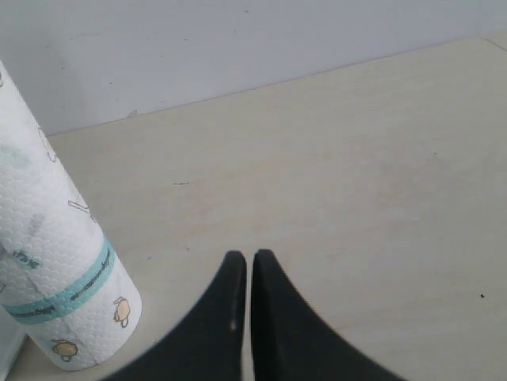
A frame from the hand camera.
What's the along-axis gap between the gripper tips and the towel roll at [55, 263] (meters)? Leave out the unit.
0.123
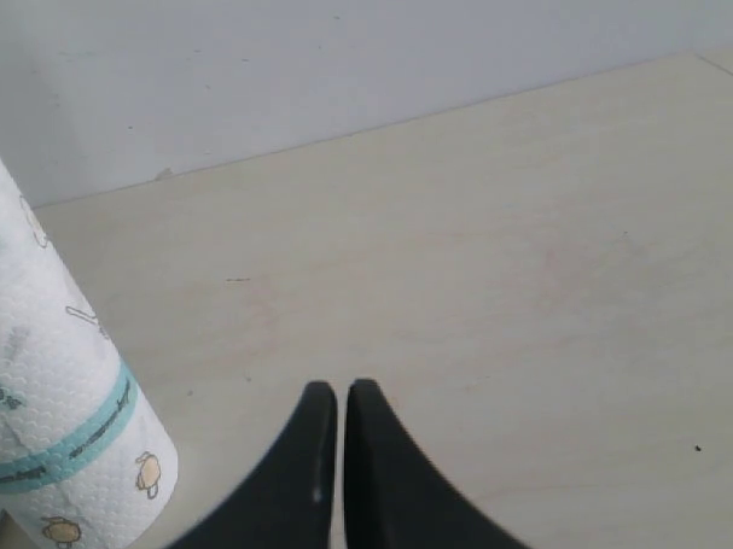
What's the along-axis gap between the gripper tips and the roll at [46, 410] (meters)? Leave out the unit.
0.122
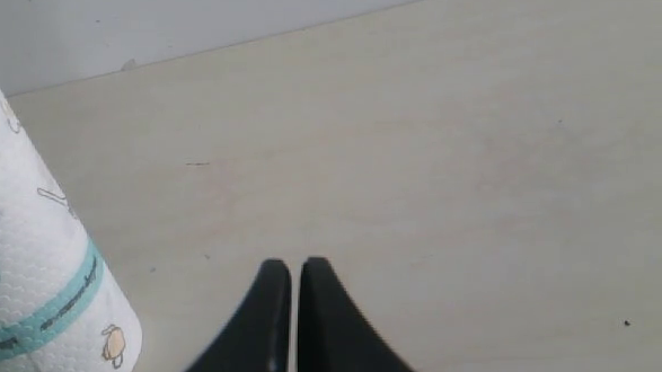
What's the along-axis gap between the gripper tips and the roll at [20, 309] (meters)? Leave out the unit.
0.122
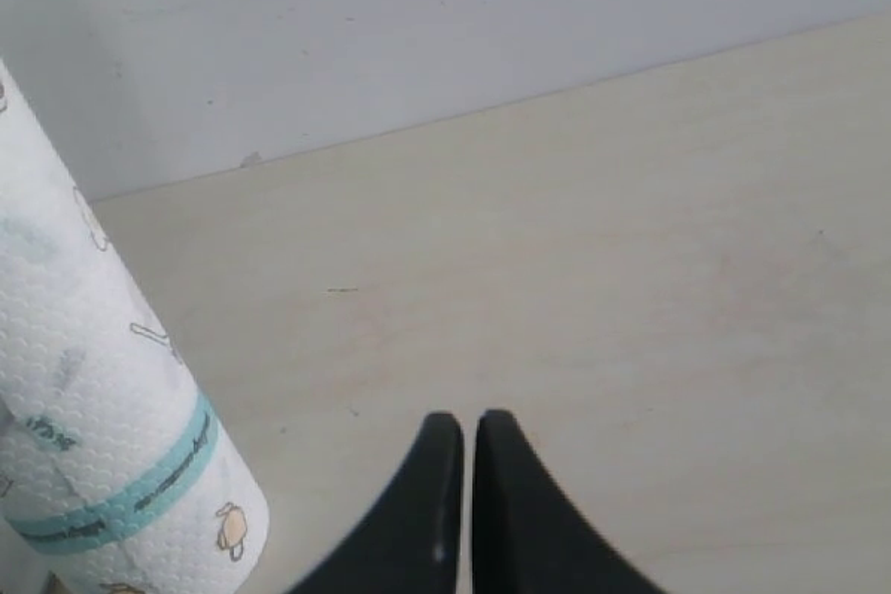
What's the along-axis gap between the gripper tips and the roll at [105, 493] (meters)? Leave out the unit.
0.121
